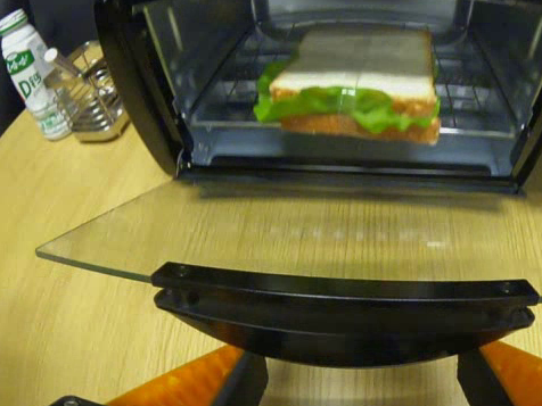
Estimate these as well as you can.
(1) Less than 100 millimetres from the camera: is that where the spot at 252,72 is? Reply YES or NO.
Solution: NO
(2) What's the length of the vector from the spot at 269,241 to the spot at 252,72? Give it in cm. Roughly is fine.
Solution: 17 centimetres
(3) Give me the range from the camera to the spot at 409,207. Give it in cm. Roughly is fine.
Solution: 25 centimetres
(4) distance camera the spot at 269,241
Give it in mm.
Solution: 255 millimetres
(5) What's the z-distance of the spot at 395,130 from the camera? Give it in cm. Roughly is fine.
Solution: 19 centimetres
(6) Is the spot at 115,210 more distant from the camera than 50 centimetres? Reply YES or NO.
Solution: NO
